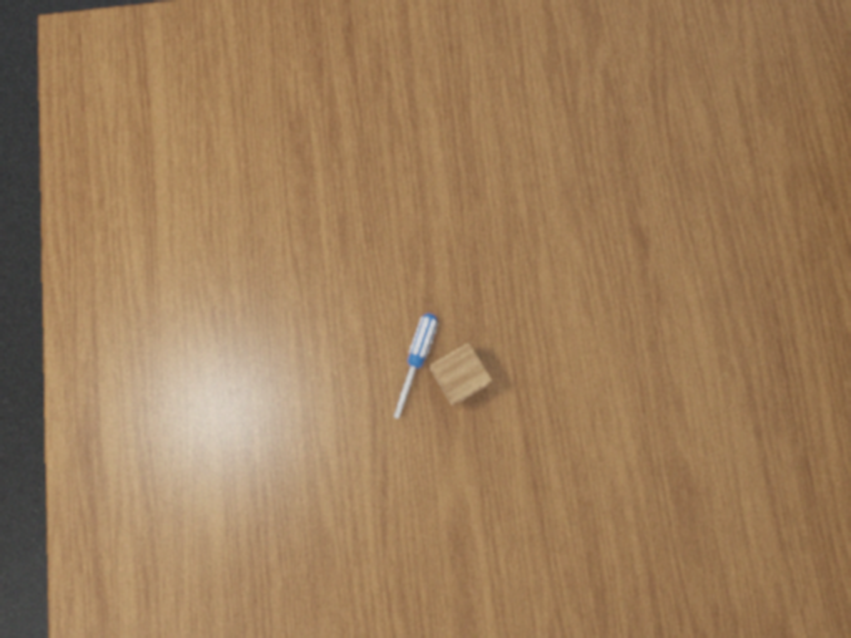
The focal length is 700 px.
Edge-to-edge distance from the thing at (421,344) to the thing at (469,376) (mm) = 7
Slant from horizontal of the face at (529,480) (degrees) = 0
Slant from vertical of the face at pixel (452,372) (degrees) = 90
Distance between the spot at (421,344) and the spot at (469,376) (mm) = 51
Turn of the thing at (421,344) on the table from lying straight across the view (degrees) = 71
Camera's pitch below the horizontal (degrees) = 79
